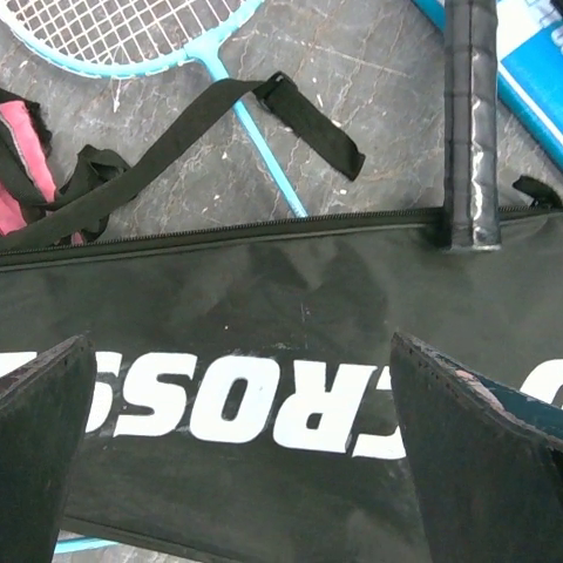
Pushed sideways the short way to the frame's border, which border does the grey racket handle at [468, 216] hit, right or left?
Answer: Right
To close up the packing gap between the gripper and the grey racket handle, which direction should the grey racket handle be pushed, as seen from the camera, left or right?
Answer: Left
